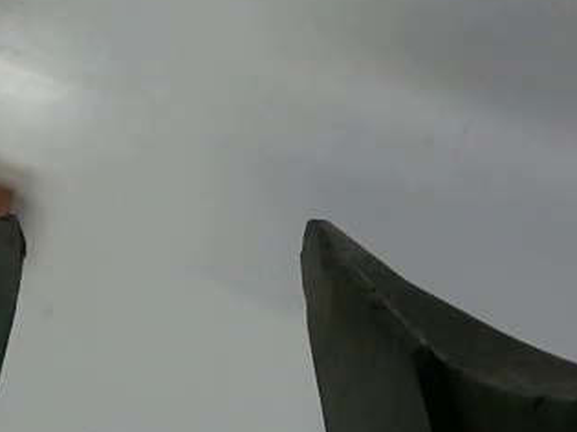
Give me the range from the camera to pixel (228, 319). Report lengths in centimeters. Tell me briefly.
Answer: Along the camera's viewing axis, pixel (228, 319) is 31.5 cm out.
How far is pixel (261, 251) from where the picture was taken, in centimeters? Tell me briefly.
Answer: Relative to the camera, pixel (261, 251) sits at a depth of 30.2 cm.
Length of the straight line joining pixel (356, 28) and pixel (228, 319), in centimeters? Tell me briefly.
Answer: The estimated distance from pixel (228, 319) to pixel (356, 28) is 13.4 cm.
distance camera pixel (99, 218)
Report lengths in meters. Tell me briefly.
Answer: The z-distance from the camera to pixel (99, 218) is 0.293 m.
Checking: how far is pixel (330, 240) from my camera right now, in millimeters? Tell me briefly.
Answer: The camera is separated from pixel (330, 240) by 132 mm.
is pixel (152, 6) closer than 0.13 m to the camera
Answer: no
